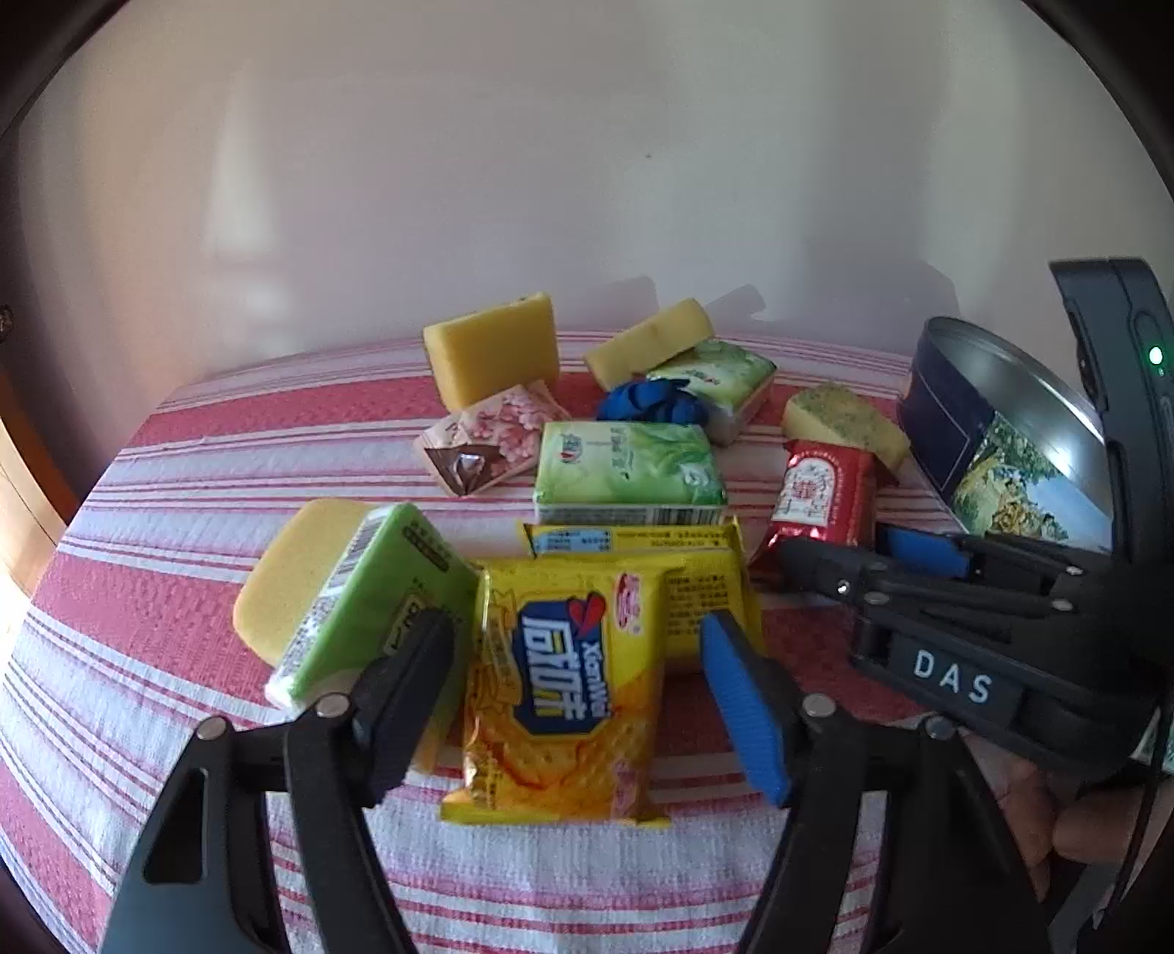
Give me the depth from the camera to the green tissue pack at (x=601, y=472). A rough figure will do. Approx. 7 in.
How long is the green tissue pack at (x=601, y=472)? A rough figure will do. Approx. 3 in.
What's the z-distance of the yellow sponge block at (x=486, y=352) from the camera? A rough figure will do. Approx. 9 in.
